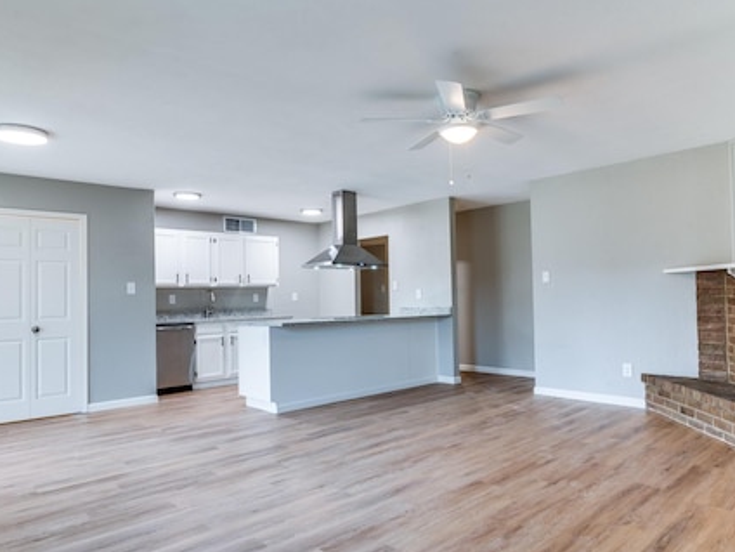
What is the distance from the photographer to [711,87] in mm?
3131

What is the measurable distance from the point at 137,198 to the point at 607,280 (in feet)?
17.0

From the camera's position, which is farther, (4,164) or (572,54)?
(4,164)

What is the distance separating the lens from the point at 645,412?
14.7ft

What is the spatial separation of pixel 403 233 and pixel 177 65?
4.63 m

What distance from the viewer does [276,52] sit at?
2622 mm

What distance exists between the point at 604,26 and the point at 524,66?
469 millimetres

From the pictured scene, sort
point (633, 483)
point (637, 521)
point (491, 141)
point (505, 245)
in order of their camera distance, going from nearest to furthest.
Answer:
point (637, 521) → point (633, 483) → point (491, 141) → point (505, 245)

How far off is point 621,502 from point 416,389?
350 centimetres

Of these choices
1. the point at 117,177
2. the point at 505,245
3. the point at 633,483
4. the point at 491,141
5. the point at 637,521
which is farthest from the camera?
the point at 505,245

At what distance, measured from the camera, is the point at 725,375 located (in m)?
4.20

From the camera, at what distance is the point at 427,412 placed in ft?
15.5

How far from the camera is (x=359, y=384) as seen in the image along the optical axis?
5596mm

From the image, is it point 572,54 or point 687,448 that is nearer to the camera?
point 572,54

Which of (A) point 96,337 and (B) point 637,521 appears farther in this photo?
(A) point 96,337

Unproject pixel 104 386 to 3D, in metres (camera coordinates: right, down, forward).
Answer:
(-2.83, 1.20, 5.32)

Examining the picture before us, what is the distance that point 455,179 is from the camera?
5.55m

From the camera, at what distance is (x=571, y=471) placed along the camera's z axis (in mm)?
3018

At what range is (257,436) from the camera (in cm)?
403

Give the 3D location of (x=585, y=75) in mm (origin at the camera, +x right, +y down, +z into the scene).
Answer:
(1285, -1174, 2919)

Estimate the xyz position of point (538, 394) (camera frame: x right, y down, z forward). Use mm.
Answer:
(1919, 1338, 5403)

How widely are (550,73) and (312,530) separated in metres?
2.80

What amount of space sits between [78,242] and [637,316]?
577cm
